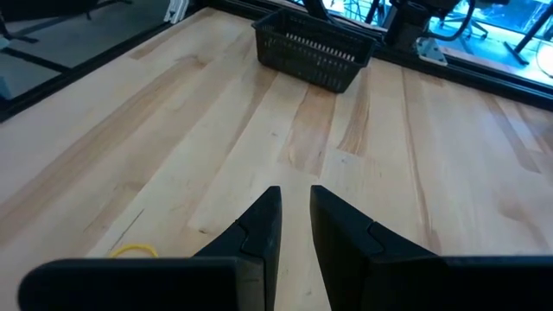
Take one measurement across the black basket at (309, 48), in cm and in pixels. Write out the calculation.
Real span ≈ 14.4 cm
Edges: (256, 29), (361, 68)
Apparent span = √((361 - 256)² + (68 - 29)²) = 112 px
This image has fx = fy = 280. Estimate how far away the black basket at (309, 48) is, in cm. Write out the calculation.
Depth = focal length · real span / apparent span = 280 · 14.4 / 112 = 36.0 cm
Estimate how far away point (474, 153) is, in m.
0.348
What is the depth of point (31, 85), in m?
0.281
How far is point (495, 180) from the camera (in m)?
0.318
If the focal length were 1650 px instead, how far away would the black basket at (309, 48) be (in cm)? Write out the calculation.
Depth = focal length · real span / apparent span = 1650 · 14.4 / 112 = 212.1 cm
